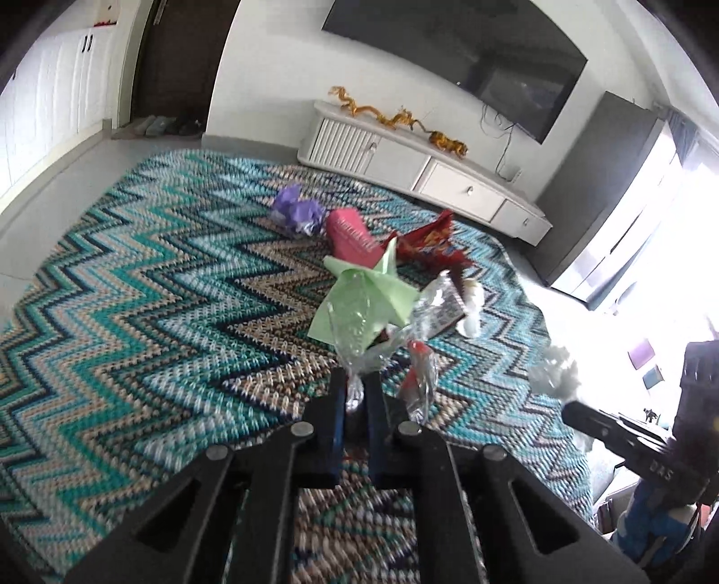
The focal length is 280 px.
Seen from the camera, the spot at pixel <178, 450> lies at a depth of 10.9 centimetres.
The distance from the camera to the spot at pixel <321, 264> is 24.2 centimetres.
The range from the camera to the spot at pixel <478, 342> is 25.1 centimetres.
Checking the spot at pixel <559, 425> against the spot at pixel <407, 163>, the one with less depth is the spot at pixel <559, 425>.
